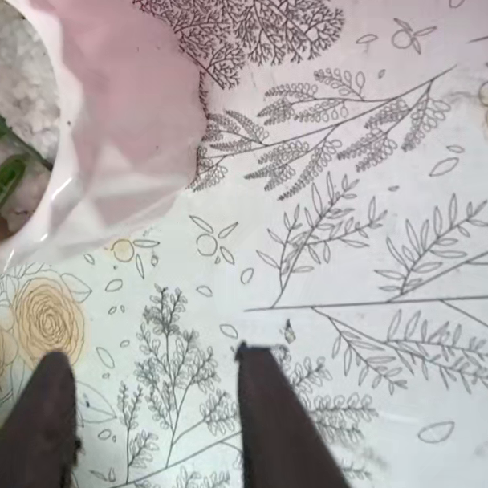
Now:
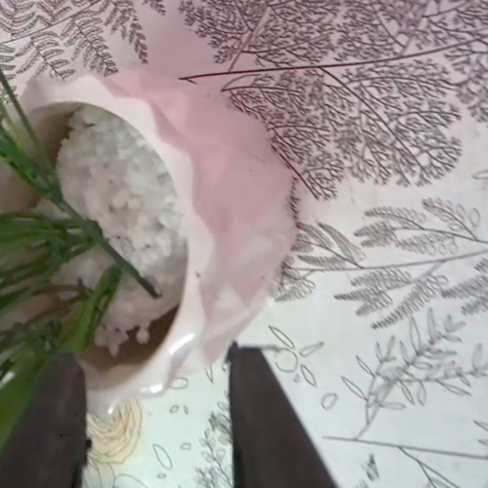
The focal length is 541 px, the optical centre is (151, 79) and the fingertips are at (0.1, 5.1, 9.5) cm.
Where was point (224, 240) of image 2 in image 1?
[101, 98]
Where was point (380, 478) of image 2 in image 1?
[297, 340]
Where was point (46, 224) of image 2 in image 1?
out of view
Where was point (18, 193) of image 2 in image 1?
out of view
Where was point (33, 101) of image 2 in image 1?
out of view
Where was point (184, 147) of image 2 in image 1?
[54, 14]
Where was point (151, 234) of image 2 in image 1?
[49, 118]
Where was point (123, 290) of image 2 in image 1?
[29, 175]
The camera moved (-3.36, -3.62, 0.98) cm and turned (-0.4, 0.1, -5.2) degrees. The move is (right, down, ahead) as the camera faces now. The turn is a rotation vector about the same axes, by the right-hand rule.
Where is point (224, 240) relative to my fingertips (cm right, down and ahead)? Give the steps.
Match in image 1: (101, 98)
Lens distortion: small
With the camera's turn undone = (101, 98) rotated by (0.4, -0.1, 5.2) degrees = (99, 90)
Parallax in y = 90 - 240 = -150 px
Pixels from centre = 90 - 79 = 11 px
Depth = (focal length × move down - pixels from centre × move ahead) / parallax = (541 × (-3.62) - 11 × 0.98) / (-150) = (-1958.42 - 10.78) / (-150) = -1969.2 / (-150) = 13.1 cm
Right of the camera ≈ 1.8 cm
Down from the camera ≈ 3.6 cm
From the fingertips = (right, down, depth) - fingertips = (1.8, 3.6, 13.1) - (0.1, 5.1, 9.5) = (1.7, -1.5, 3.6) cm
Would the fingertips close on that exact spot? no
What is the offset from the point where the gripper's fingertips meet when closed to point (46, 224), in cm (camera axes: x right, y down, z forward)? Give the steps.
Match in image 1: out of view, so can't triangulate
Depth ≈ 15.9 cm
Right of the camera ≈ -3.1 cm
Down from the camera ≈ 4.0 cm
From the fingertips = (right, down, depth) - fingertips = (-3.1, 4.0, 15.9) - (0.1, 5.1, 9.5) = (-3.2, -1.1, 6.4) cm
Would the fingertips close on that exact spot? no
